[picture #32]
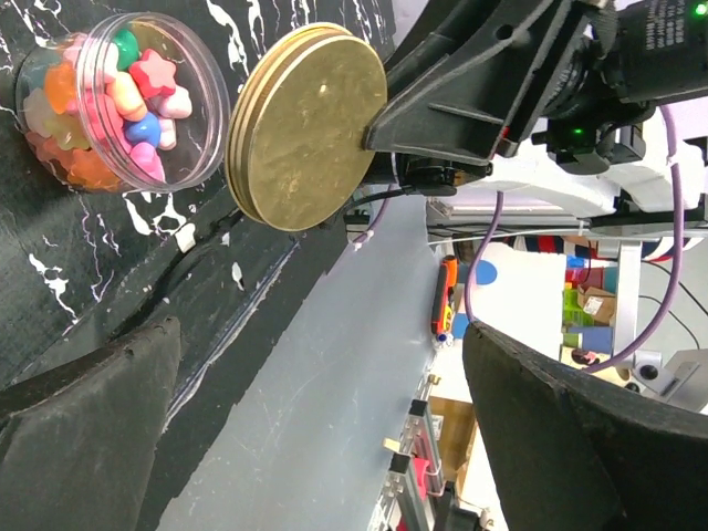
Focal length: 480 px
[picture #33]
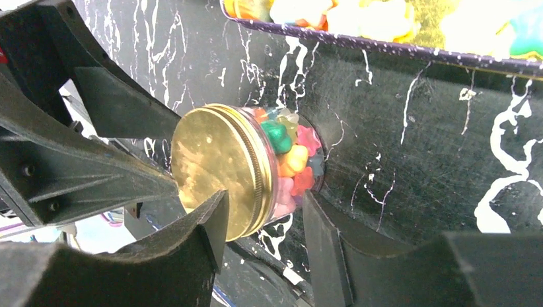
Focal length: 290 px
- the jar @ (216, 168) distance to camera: 6.6 inches
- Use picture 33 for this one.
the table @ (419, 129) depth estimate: 6.1 inches
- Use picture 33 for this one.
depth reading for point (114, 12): 14.9 inches
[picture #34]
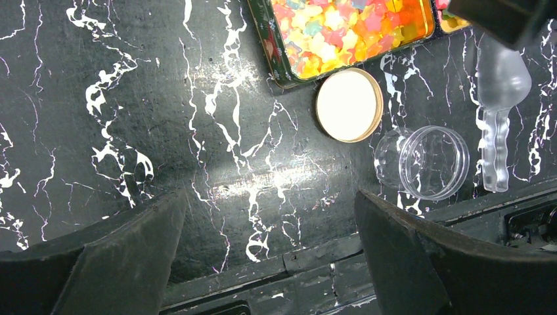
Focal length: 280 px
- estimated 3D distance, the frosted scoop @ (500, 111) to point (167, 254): 19.0 inches
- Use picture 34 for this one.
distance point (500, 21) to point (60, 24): 14.2 inches
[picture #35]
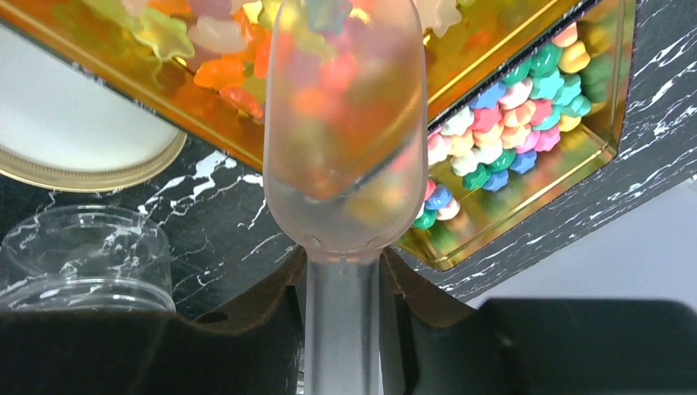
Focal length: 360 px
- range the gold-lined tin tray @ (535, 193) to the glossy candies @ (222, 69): 10.4 inches
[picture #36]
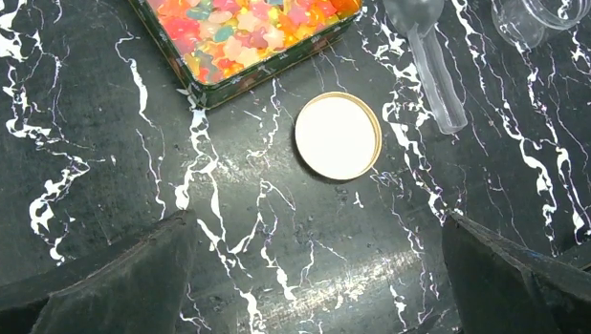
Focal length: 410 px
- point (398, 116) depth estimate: 16.5 inches
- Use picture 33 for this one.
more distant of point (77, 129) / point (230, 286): Point (230, 286)
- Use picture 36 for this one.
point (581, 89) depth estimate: 19.1 inches
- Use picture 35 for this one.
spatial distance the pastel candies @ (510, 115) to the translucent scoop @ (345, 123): 7.0 inches
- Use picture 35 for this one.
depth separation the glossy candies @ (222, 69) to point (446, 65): 0.9 inches
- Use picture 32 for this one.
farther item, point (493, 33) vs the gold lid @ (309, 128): Point (493, 33)
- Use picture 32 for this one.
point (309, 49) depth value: 6.5 inches
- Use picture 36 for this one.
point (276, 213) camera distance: 14.8 inches
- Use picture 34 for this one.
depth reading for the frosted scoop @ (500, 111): 16.0 inches
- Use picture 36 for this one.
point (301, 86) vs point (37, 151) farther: Point (301, 86)
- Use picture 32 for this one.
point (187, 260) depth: 13.1 inches
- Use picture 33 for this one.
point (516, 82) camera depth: 5.0 inches
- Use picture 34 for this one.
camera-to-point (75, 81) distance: 10.1 inches
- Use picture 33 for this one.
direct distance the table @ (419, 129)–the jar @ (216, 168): 4.5 inches
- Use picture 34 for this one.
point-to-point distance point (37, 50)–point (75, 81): 1.5 inches
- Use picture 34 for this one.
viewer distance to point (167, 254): 4.9 inches
